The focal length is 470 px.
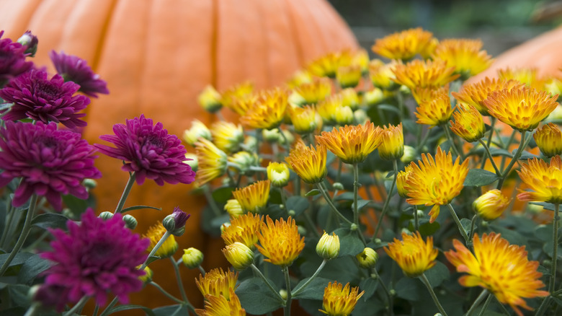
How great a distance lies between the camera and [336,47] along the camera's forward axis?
95 centimetres

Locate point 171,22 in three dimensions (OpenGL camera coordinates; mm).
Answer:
(-176, 218, -755)

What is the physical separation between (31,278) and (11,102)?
0.15m

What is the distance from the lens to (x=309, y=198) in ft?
2.15

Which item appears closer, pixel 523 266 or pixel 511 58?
pixel 523 266

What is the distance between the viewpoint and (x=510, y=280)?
303mm

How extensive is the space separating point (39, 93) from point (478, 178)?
0.38 m

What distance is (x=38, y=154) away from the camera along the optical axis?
303mm

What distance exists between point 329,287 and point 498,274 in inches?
5.0

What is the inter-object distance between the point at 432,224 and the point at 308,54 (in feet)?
1.61

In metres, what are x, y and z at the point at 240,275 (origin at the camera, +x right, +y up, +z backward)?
(-0.04, -0.12, -0.50)

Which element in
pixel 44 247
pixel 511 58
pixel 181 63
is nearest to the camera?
pixel 44 247

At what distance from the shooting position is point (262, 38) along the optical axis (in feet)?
2.66

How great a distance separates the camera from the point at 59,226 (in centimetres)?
41

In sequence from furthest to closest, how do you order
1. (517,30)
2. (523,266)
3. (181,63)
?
(517,30)
(181,63)
(523,266)

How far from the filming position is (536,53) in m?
1.02

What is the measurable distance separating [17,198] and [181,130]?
16.3 inches

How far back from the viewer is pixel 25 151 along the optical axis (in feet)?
1.00

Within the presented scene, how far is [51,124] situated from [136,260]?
128 millimetres

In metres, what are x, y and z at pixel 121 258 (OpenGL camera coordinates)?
(-0.10, -0.06, -0.28)

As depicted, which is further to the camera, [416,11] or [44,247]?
[416,11]

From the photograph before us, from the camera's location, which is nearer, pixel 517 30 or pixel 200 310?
pixel 200 310

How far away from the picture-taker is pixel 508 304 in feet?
1.70
